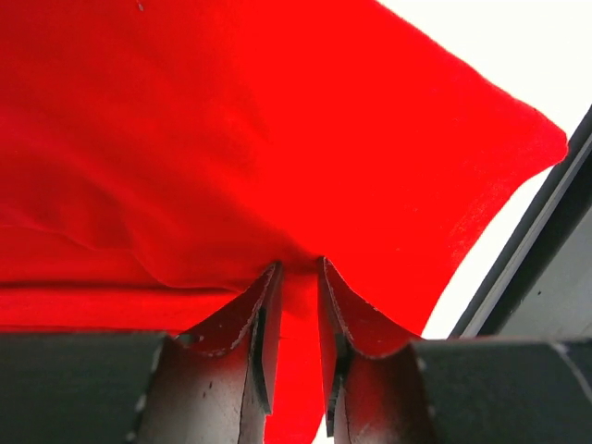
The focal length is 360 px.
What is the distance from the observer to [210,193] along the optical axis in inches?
4.85

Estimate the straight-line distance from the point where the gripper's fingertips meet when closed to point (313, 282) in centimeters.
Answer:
1.1

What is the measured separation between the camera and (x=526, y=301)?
21.1 cm

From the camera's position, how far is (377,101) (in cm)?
11.9

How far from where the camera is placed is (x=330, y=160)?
127 millimetres

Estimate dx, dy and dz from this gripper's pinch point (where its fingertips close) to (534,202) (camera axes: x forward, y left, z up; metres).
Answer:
(0.018, -0.110, 0.029)

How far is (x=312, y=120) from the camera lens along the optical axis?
118 mm

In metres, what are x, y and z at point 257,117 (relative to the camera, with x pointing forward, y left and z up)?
(0.115, 0.014, 0.033)

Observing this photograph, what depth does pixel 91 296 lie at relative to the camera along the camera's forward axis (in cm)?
13.8

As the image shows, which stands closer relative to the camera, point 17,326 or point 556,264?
point 17,326

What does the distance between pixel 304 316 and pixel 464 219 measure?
0.081m

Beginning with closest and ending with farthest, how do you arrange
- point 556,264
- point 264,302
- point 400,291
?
point 264,302 → point 400,291 → point 556,264

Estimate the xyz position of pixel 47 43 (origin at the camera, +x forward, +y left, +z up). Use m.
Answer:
(0.094, 0.066, 0.047)

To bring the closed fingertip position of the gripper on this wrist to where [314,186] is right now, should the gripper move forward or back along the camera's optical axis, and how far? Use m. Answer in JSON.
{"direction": "back", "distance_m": 0.018}

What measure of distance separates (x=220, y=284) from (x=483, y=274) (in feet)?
0.442

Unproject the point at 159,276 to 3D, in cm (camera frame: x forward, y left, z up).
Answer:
(13.6, 5.3, -2.0)

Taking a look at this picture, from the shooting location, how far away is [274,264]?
0.460 ft

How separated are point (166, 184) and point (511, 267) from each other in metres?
0.179

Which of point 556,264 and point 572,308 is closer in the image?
point 556,264

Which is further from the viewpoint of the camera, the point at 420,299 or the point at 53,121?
the point at 420,299

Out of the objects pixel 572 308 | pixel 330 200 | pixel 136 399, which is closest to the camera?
pixel 136 399

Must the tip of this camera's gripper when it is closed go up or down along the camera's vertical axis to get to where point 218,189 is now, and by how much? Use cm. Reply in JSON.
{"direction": "up", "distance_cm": 3.0}

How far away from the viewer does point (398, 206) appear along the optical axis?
0.141m

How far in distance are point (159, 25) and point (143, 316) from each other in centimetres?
10.8

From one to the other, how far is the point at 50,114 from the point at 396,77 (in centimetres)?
10.5

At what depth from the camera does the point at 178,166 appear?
0.118 metres

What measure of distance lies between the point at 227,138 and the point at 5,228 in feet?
0.261
